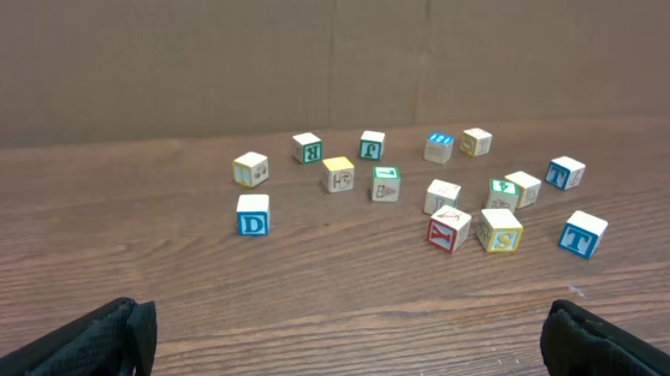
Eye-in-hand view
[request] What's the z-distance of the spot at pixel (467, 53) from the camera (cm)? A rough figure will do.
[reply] 62 centimetres.
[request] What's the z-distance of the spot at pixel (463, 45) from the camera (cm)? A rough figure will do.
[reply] 61 centimetres.
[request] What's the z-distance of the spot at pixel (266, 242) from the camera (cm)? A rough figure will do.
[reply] 38 centimetres.
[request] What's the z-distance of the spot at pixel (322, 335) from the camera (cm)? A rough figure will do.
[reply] 29 centimetres.
